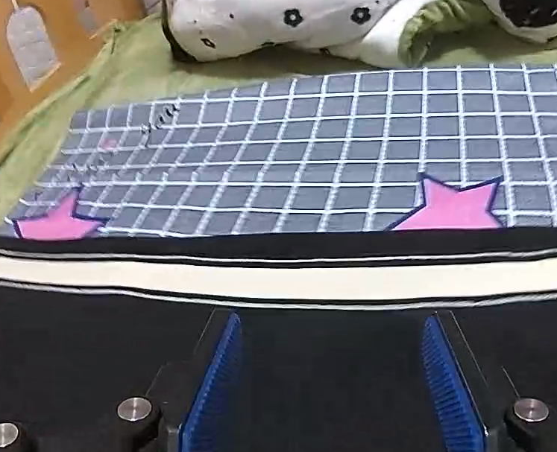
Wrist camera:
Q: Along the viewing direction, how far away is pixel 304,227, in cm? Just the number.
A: 42.4
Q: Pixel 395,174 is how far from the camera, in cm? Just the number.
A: 44.3
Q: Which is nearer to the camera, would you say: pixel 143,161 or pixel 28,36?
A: pixel 143,161
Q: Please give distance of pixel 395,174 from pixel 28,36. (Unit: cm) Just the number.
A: 81.6
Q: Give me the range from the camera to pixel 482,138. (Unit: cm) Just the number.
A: 44.5
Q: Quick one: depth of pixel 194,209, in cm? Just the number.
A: 48.5
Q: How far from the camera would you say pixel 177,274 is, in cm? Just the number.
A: 41.2
